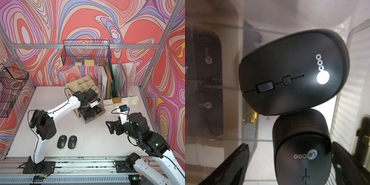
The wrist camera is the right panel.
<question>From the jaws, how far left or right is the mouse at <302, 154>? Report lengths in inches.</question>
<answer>right by 0.5</answer>
